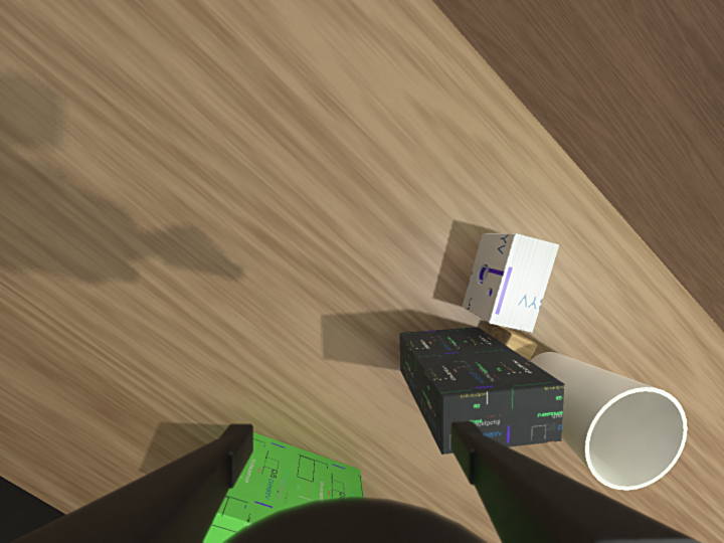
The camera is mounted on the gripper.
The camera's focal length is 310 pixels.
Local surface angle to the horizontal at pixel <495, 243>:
90°
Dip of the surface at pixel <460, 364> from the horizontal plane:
90°
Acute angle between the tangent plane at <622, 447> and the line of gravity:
7°
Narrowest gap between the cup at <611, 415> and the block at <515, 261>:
5.5 cm
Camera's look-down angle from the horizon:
80°
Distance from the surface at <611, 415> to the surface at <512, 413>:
16.7 cm
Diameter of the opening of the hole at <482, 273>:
1.9 cm
